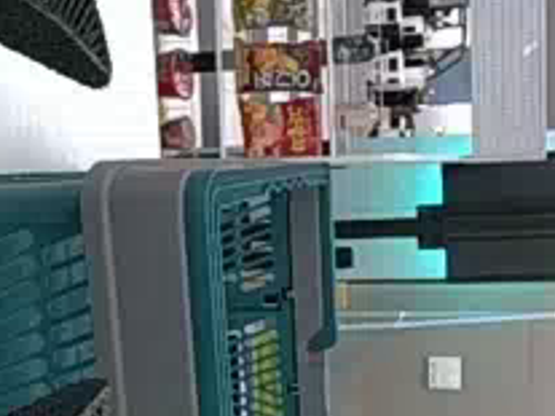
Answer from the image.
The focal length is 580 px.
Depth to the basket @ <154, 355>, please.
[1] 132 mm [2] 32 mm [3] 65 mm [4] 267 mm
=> [4]
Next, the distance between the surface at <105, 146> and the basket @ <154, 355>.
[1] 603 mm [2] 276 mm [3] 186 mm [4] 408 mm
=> [4]
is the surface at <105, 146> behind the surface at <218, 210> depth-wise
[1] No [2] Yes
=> [2]
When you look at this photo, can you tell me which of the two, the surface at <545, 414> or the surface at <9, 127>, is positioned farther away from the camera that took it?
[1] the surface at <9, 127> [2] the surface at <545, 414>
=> [2]
